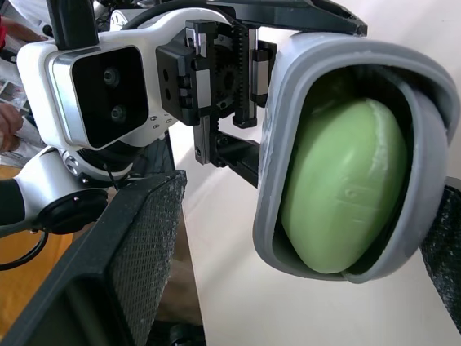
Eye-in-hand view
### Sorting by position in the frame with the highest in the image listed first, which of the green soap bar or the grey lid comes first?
the grey lid

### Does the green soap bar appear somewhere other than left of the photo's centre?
yes

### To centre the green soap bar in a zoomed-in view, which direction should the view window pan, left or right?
right

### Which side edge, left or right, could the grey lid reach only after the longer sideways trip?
left

